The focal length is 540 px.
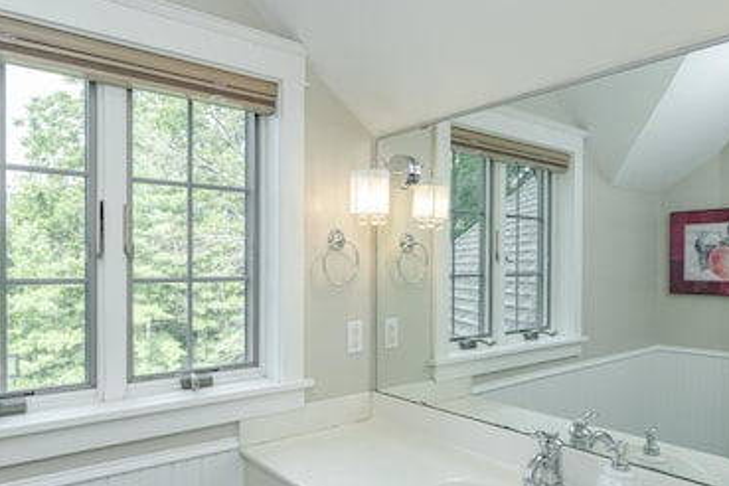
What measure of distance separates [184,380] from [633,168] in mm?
1464

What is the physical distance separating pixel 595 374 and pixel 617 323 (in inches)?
6.2

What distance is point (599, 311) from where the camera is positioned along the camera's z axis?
157cm

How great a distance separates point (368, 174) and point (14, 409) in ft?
4.28

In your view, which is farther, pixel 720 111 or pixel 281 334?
pixel 281 334

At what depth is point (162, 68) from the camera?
161cm

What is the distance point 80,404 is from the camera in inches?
59.5

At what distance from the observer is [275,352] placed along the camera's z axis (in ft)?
6.12

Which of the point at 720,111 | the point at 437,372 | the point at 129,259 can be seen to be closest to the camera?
the point at 720,111

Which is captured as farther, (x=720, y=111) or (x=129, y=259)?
(x=129, y=259)

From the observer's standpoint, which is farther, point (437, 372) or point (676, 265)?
point (437, 372)

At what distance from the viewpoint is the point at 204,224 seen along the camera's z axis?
5.84 feet

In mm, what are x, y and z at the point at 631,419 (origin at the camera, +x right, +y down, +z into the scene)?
(689, 461, 1416)

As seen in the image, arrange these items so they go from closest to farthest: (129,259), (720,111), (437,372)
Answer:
(720,111)
(129,259)
(437,372)

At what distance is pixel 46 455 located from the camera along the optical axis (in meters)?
1.39

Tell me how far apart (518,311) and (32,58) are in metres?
1.59

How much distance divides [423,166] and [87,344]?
1274mm

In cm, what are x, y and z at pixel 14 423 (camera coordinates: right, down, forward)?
(-91, 47, 135)

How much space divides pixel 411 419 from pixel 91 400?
1.07m

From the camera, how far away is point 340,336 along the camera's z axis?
203 centimetres

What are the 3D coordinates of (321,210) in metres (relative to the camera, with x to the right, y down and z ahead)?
(-0.16, -0.12, 1.96)

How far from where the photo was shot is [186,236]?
174cm

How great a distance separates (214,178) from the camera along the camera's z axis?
1811 mm
